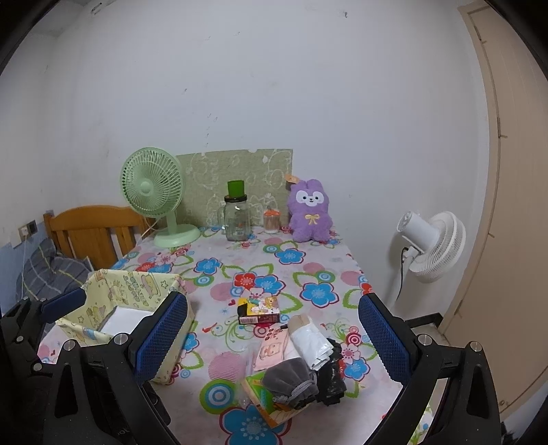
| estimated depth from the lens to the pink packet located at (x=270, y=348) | 259 mm. |
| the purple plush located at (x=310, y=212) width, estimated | 123 mm. |
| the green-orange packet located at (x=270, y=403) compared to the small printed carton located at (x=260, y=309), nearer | The green-orange packet. |
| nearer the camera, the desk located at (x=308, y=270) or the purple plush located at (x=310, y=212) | The desk. |
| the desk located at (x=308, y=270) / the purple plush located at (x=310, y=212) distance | 210 mm. |
